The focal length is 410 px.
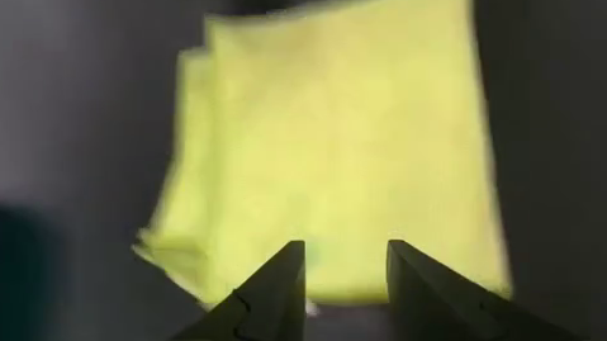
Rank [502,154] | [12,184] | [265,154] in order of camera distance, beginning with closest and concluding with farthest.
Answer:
1. [502,154]
2. [265,154]
3. [12,184]

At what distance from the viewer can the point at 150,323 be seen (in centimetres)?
21.0

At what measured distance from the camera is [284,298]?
7.1cm

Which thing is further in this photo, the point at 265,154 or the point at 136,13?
the point at 136,13

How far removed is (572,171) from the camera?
17.2 cm

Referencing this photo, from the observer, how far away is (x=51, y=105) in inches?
11.99

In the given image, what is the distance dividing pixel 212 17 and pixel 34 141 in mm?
156

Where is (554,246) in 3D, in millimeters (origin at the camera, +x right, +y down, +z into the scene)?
(102, 31, 163)

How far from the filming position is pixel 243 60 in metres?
0.249

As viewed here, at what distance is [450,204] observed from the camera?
0.178 m

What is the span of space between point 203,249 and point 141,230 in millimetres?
49

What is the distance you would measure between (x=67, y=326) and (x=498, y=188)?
9.37 inches

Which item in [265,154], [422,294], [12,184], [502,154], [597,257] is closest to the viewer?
[422,294]

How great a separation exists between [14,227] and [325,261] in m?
0.218

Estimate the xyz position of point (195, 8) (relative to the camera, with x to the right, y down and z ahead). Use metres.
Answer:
(-0.075, -0.113, 0.291)

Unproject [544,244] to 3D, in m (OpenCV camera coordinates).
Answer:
(0.099, 0.030, 0.165)

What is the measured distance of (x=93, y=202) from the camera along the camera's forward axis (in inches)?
10.06

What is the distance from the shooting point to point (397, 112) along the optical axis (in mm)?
202

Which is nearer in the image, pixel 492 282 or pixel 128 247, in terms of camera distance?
pixel 492 282

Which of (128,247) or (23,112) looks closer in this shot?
(128,247)

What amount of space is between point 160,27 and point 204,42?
0.046 metres

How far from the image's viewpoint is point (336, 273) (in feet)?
0.597

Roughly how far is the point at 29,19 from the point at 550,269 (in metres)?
0.423
